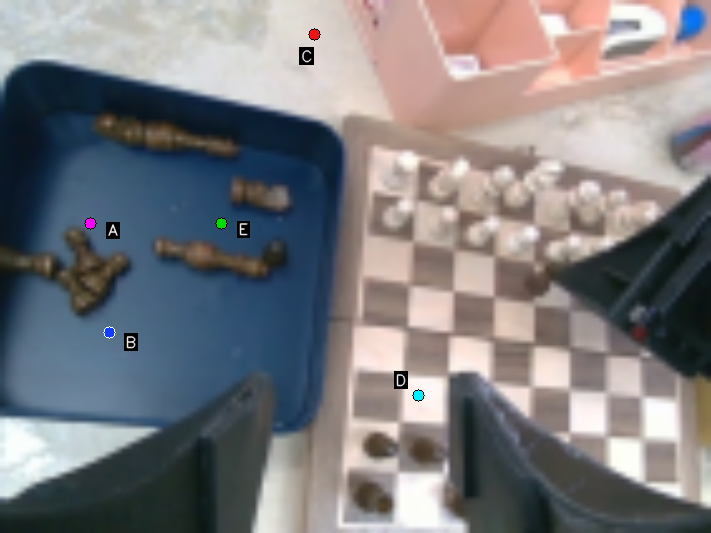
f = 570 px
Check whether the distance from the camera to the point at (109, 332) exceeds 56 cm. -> No.
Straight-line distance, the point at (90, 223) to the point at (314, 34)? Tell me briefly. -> It's about 20.7 cm.
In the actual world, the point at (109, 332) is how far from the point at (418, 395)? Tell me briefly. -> roughly 18.8 cm
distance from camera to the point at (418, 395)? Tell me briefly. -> Looks like 35.1 cm.
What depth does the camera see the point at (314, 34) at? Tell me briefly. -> Estimated at 42.5 cm.
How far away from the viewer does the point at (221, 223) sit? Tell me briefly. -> Around 37.1 cm.
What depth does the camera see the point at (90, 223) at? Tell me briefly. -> The depth is 35.2 cm.
